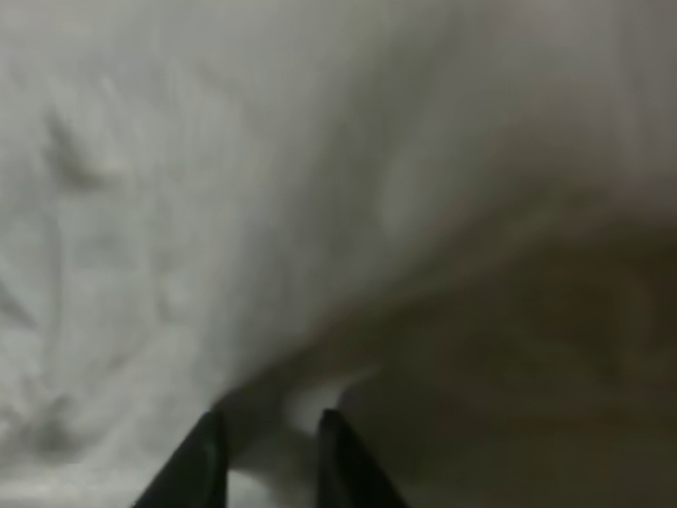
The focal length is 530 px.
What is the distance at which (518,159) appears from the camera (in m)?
0.104

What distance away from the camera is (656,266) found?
0.098 meters

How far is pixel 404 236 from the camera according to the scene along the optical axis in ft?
0.339

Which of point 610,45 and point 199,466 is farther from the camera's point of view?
point 610,45

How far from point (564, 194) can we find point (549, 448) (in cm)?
4.5

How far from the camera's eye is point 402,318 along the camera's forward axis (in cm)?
10.2

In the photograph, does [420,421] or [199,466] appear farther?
[420,421]

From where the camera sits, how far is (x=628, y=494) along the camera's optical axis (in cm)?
9.8

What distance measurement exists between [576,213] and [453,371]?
0.117ft

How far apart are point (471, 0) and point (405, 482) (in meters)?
0.093

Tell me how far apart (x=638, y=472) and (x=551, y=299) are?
0.033 m

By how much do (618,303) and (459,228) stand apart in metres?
0.030

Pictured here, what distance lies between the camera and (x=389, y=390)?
105 mm

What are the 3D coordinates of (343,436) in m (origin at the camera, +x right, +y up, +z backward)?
(0.001, -0.028, -0.083)

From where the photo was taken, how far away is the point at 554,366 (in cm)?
9.6

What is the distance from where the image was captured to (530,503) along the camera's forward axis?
0.097 meters

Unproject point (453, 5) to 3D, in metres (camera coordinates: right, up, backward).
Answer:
(0.022, 0.048, -0.107)

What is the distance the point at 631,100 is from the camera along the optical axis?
100 mm

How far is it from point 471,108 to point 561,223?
27 millimetres

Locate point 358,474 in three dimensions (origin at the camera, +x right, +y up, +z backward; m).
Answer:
(0.002, -0.029, -0.070)

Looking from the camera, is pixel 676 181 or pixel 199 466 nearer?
pixel 199 466
